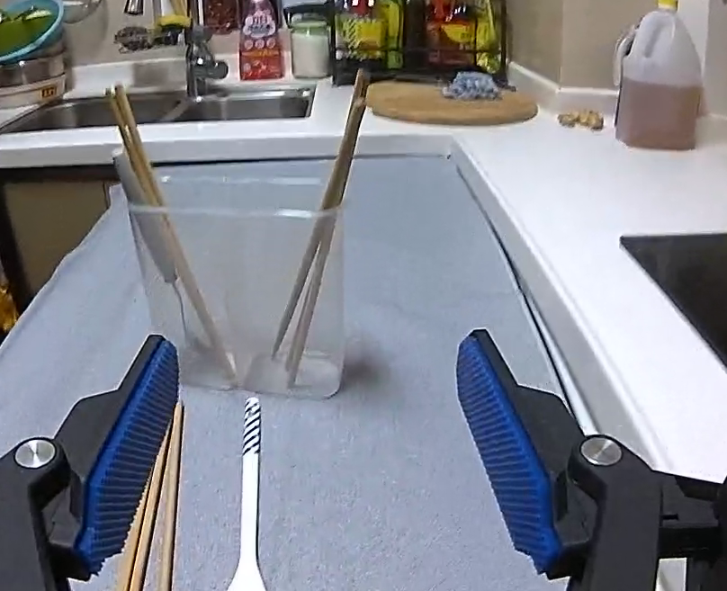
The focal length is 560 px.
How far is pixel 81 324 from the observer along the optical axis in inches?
18.52

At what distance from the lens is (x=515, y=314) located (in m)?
0.492

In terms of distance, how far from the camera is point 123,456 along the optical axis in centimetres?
8.9

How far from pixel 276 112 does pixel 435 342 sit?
33.87 inches

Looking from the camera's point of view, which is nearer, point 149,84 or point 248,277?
point 248,277

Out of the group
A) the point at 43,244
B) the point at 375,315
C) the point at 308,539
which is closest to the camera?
the point at 308,539

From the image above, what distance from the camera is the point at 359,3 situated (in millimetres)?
1083

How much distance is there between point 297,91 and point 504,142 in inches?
23.37

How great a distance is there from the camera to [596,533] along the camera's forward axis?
0.070 metres

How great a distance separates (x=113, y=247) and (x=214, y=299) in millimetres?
302

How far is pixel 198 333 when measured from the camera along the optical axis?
393mm

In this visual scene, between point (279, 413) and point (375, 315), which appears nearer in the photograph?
point (279, 413)

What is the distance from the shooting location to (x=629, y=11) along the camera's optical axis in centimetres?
81.7

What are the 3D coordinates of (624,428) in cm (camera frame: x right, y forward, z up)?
(16.4, 31.4, -8.8)

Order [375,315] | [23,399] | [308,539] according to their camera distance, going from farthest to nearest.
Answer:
[375,315] > [23,399] > [308,539]

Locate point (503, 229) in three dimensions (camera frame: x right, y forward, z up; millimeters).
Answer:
(153, 585, 68)

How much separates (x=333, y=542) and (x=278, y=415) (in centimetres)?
11.7

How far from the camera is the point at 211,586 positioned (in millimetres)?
269

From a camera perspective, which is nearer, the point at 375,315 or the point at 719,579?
the point at 719,579

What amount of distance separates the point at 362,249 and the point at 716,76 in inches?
27.77

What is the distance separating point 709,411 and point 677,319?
10.8cm

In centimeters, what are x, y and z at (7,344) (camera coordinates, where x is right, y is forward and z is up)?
(-32.8, 43.9, -5.7)

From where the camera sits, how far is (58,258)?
92.5cm
